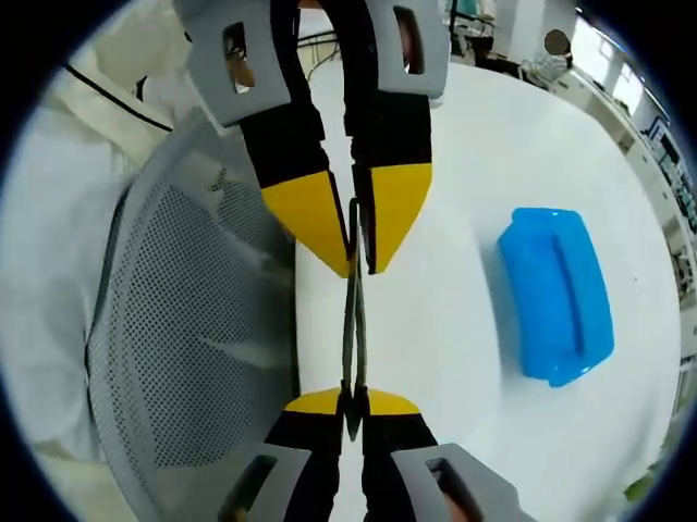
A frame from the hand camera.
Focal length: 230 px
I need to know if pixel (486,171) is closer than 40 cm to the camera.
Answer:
Yep.
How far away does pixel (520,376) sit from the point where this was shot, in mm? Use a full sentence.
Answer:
The estimated depth of pixel (520,376) from the camera is 170 mm.
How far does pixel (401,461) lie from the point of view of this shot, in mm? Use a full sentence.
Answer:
The distance from the camera to pixel (401,461) is 48 mm.
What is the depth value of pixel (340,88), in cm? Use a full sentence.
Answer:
The camera sees pixel (340,88) at a depth of 33.9 cm.
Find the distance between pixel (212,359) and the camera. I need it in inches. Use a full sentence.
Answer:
Pixel (212,359) has a depth from the camera of 7.1 in.
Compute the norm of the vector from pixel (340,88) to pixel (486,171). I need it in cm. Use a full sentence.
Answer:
From pixel (340,88) to pixel (486,171) it is 32.1 cm.
